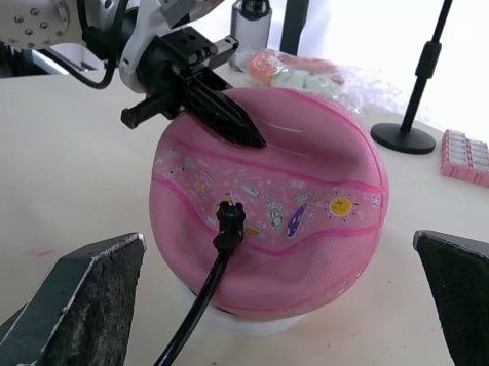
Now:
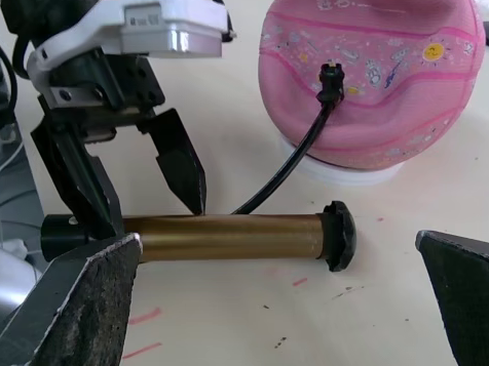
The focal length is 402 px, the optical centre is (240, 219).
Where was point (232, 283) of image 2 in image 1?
out of view
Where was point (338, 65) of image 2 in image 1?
[238, 204]
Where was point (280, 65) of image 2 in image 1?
[174, 194]
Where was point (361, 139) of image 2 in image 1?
[267, 298]
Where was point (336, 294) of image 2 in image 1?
out of view
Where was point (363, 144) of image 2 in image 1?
[270, 303]
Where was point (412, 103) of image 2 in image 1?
[321, 262]
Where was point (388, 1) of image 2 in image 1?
[289, 139]
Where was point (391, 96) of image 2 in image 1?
[299, 250]
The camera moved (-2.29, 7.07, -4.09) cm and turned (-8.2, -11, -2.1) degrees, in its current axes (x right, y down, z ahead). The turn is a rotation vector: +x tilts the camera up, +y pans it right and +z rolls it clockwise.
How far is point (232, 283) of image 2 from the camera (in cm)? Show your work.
Same point in image 1: out of view, so can't triangulate
Estimated depth ~ 25.8 cm
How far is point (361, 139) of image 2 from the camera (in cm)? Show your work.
Same point in image 1: (267, 298)
Lens distortion: small
With the camera's turn undone = (267, 298) rotated by (8.2, 11, 2.1) degrees = (343, 243)
Shift in y = 243 - 139 = 104 px
Pixels from centre = 243 - 219 = 24 px
Depth = (focal length * move down - pixels from centre * move ahead) / shift = (402 * 7.07 - 24 * (-4.09)) / 104 = (2842.14 - (-98.16)) / 104 = 2940.3 / 104 = 28.3 cm
